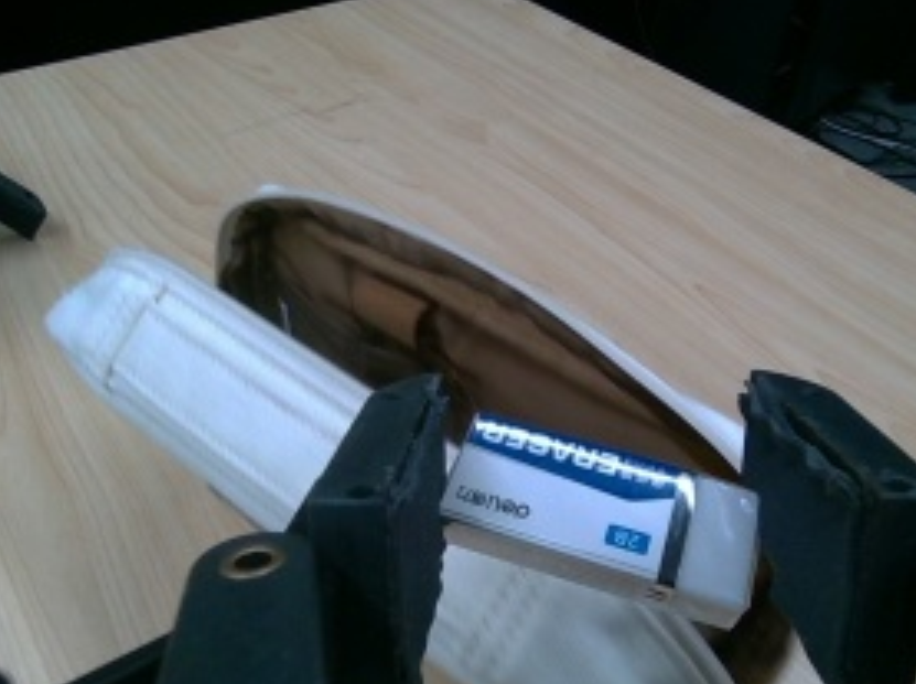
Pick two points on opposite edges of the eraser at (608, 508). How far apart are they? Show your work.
Physical span: about 1.7 cm
Edge pixels: (585, 582), (626, 453)
Apparent span = sqrt((626 - 585)^2 + (582 - 453)^2) = 135 px
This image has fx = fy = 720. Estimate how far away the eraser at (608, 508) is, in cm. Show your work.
Distance = focal length * physical span / apparent span = 720 * 1.7 / 135 = 9.1 cm
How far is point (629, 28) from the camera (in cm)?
164.7
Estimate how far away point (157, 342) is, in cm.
17.6
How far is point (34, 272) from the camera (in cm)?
34.4
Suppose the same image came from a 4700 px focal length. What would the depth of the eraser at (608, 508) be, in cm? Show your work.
Distance = focal length * physical span / apparent span = 4700 * 1.7 / 135 = 59.2 cm
